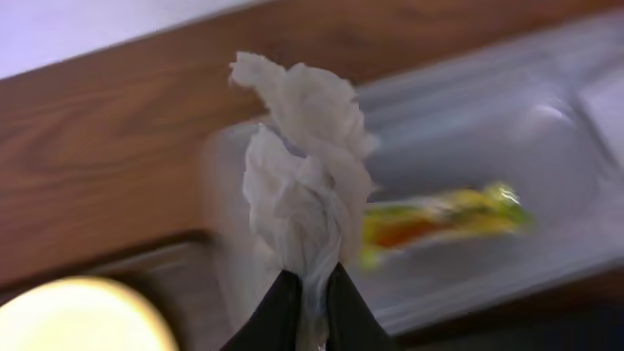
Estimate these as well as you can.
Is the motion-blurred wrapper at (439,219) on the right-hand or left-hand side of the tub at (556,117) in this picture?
left
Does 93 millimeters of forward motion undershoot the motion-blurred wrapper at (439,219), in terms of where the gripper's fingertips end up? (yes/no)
yes
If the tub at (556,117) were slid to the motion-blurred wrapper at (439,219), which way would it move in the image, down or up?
down
